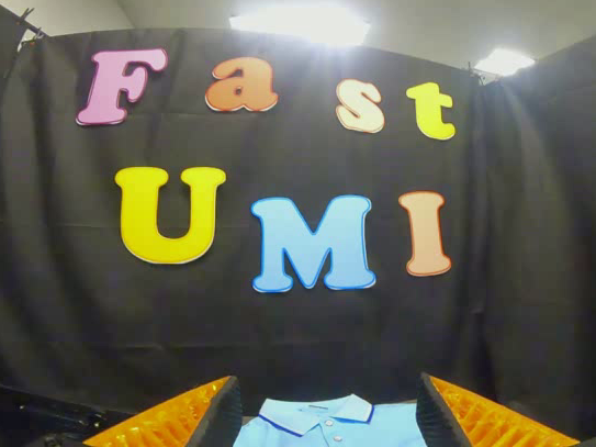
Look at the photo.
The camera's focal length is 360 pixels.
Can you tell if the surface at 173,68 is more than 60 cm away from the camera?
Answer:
Yes.
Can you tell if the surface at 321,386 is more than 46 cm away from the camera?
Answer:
Yes.
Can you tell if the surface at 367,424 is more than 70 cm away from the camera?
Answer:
No.
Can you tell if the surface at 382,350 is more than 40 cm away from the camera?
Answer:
Yes.
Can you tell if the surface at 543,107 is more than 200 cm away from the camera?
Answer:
No.
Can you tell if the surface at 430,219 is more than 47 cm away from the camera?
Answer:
Yes.
